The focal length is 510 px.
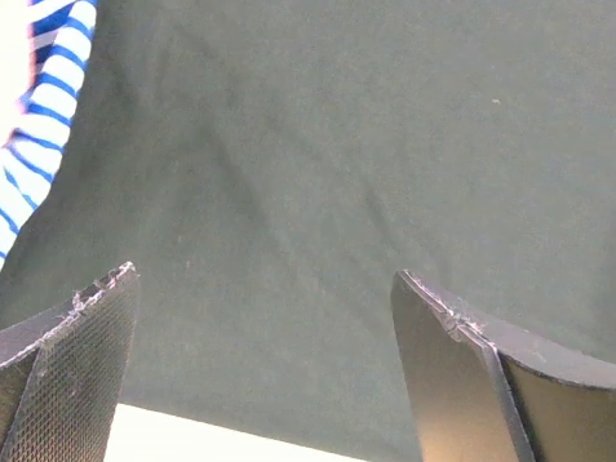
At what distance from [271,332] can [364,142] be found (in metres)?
0.116

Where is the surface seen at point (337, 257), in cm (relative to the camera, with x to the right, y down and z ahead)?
(1.6, 1.5, 28.5)

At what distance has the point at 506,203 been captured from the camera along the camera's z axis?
32.5 centimetres

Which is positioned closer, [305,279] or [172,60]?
[172,60]

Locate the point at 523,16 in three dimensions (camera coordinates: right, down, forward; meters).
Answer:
(0.130, -0.130, 0.307)

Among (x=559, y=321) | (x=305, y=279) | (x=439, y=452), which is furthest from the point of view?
(x=559, y=321)

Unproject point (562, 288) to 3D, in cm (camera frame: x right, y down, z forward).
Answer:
(17.3, 3.9, 35.5)

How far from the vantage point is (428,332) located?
119mm

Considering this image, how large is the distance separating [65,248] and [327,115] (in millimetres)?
147

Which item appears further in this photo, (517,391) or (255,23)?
(255,23)

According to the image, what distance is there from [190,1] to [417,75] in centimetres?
13.0

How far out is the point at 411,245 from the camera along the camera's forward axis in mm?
302

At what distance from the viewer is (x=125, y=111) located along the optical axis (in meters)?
0.231

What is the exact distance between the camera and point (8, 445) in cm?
7.2

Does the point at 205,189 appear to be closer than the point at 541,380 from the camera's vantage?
No

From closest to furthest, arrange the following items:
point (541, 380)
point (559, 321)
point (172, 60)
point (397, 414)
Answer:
point (541, 380) < point (172, 60) < point (397, 414) < point (559, 321)

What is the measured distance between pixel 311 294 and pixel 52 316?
19.0 cm

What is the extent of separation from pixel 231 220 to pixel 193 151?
0.040 meters

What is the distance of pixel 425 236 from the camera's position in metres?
0.305

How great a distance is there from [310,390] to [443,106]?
18.0 cm

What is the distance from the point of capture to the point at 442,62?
11.44 inches

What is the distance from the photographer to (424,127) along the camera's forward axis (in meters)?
0.293

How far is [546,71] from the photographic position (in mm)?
320
